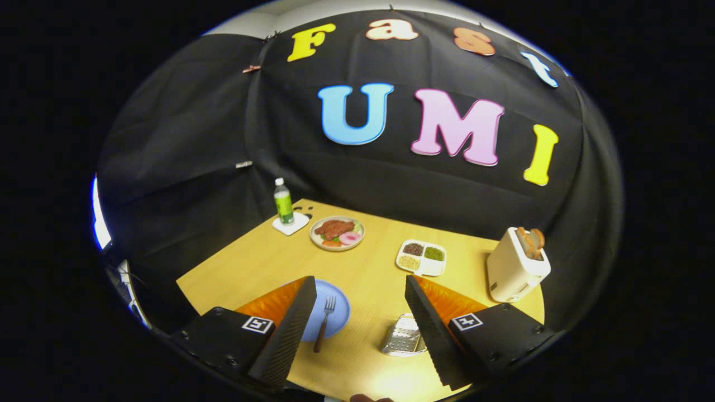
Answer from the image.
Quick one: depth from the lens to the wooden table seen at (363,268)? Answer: Around 51.1 centimetres
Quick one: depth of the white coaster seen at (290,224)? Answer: Around 69.9 centimetres
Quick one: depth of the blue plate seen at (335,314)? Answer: Around 34.8 centimetres
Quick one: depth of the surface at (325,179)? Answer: Around 88.6 centimetres
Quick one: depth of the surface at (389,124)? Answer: Around 65.2 centimetres
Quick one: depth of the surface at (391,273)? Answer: Around 49.1 centimetres
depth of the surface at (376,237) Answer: Around 66.8 centimetres
